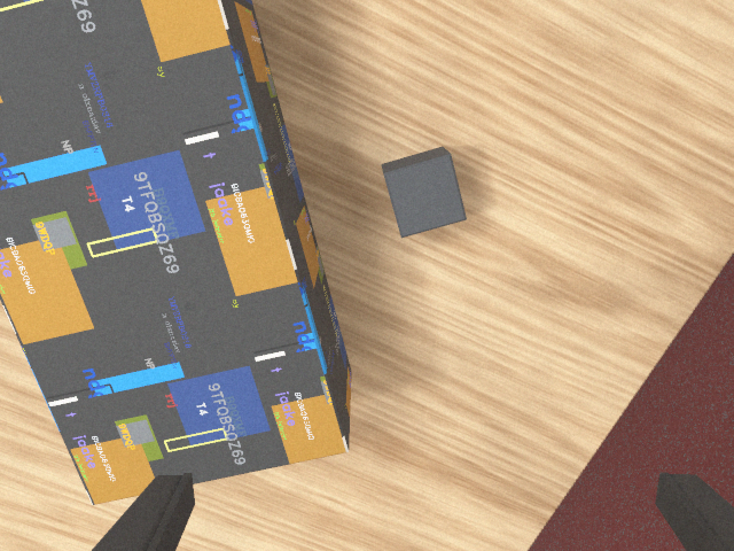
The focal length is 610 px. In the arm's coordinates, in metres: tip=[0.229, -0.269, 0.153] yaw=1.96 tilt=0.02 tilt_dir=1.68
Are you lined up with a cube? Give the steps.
Cube: at (424, 191)
Where the gripper would land: (390, 267)
Gap right in the picture ≈ 0.011 m
Gap up in the picture ≈ 0.039 m
Picture right, in the arm's axes = (cos(yaw), sin(yaw)) = (cos(1.96), sin(1.96)) = (-0.379, 0.925)
Picture up, in the arm's axes = (-sin(yaw), cos(yaw)) = (-0.925, -0.379)
Move = gap right · picture right + gap up · picture up = 0.011 · (-0.379, 0.925) + 0.039 · (-0.925, -0.379) = (-0.040, -0.005) m
Goal = tip + move = (0.229, -0.269) + (-0.040, -0.005) = (0.189, -0.274) m
Length of the move = √((-0.040)² + (-0.005)²) = 0.040 m
Lined up (within 0.02 m)? 0.040 ≥ 0.02, so no
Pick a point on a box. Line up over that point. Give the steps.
Box: at (162, 243)
Where the gripper would land: (390, 267)
Gap right in the picture ≈ -0.077 m
Gap up in the picture ≈ 0.029 m
Picture right, in the arm's axes = (cos(yaw), sin(yaw)) = (cos(1.96), sin(1.96)) = (-0.379, 0.925)
Picture up, in the arm's axes = (-sin(yaw), cos(yaw)) = (-0.925, -0.379)
Move = gap right · picture right + gap up · picture up = -0.077 · (-0.379, 0.925) + 0.029 · (-0.925, -0.379) = (0.002, -0.082) m
Goal = tip + move = (0.229, -0.269) + (0.002, -0.082) = (0.231, -0.351) m
Length of the move = √(0.002² + (-0.082)²) = 0.082 m
Lined up before the move (within 0.02 m)? 0.082 ≥ 0.02, so no
